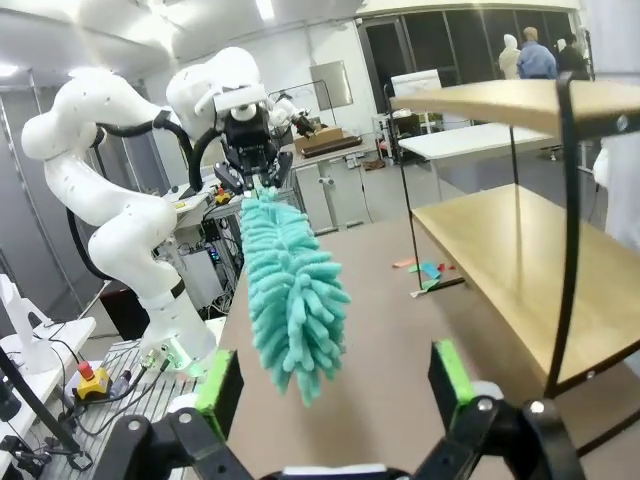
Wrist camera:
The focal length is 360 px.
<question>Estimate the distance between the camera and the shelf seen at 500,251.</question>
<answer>roughly 0.39 metres</answer>
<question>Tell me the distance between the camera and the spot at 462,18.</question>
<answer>roughly 5.32 metres</answer>
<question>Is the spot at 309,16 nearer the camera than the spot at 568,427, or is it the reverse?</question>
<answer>the spot at 568,427</answer>
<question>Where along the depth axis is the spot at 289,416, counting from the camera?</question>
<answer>roughly 0.45 metres</answer>
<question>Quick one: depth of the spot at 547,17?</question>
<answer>roughly 5.10 metres</answer>
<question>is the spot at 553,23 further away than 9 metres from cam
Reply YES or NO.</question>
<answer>NO</answer>
